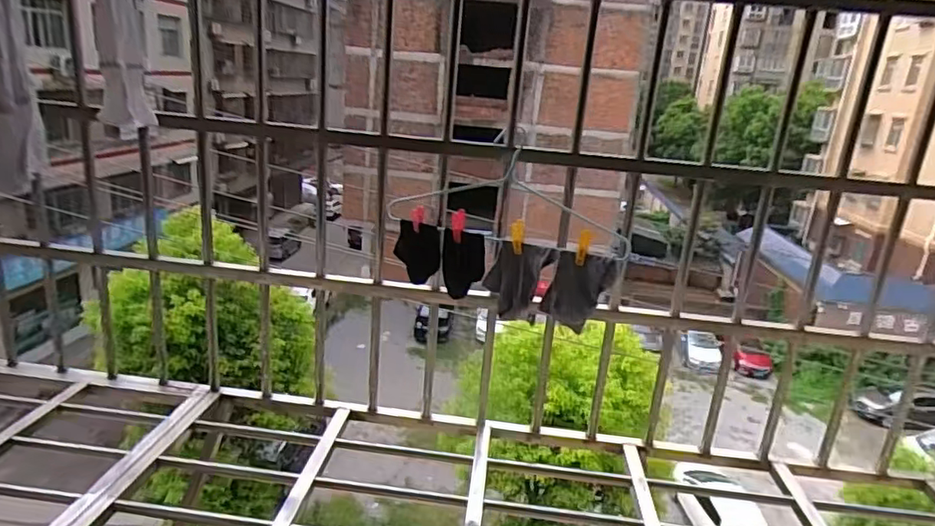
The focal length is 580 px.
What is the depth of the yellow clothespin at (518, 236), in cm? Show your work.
Edge pixels: (517, 219), (517, 254)
Real size ≈ 5.8 cm
Size in pixels = 254 - 219 = 35 px
Distance from the camera = focal length · real size / size in pixels = 580 · 5.8 / 35 = 96.1 cm
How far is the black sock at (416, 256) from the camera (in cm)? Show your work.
Edge pixels: (421, 222), (421, 284)
Real size ≈ 11.1 cm
Size in pixels = 284 - 222 = 62 px
Distance from the camera = focal length · real size / size in pixels = 580 · 11.1 / 62 = 103.8 cm
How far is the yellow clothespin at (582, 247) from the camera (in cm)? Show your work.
Edge pixels: (587, 229), (578, 265)
Real size ≈ 5.8 cm
Size in pixels = √((587 - 578)² + (265 - 229)²) = 37 px
Distance from the camera = focal length · real size / size in pixels = 580 · 5.8 / 37 = 90.9 cm
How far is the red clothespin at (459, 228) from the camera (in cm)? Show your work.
Edge pixels: (459, 209), (457, 242)
Real size ≈ 5.9 cm
Size in pixels = √((459 - 457)² + (242 - 209)²) = 33 px
Distance from the camera = focal length · real size / size in pixels = 580 · 5.9 / 33 = 103.7 cm
